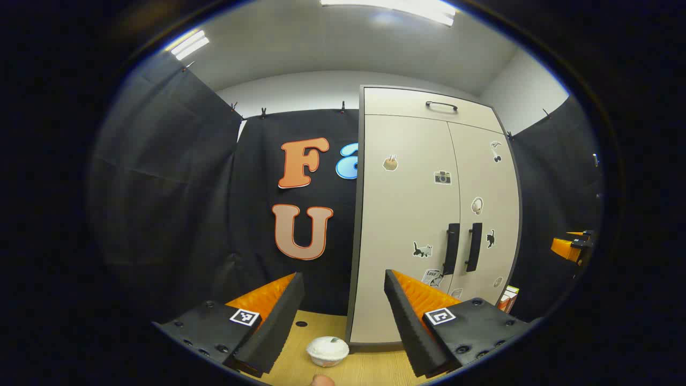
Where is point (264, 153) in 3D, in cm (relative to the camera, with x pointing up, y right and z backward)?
(29.3, -47.9, -95.7)

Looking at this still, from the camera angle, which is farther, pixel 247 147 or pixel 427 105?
pixel 247 147

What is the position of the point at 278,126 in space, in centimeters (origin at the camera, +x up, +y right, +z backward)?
(52.0, -42.1, -99.9)

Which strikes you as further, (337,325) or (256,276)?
(256,276)

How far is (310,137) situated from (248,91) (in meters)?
1.74

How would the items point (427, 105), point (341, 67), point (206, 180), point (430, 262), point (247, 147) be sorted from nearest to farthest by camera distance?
point (430, 262) < point (427, 105) < point (206, 180) < point (247, 147) < point (341, 67)

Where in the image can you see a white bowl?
[327,351]

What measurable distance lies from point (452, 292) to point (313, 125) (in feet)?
3.76

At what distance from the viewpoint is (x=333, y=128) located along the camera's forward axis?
3.176 feet

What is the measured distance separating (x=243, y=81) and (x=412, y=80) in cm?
237.3

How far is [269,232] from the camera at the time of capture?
876 mm

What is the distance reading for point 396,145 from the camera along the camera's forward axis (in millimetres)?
421

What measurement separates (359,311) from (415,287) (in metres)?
0.37

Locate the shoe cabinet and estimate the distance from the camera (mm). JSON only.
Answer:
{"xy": [429, 214], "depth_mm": 377}

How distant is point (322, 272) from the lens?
824 millimetres

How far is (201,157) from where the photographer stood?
2.027 feet

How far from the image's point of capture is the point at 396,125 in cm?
43.4

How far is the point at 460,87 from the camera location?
1498 millimetres

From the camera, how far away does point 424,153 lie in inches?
16.00
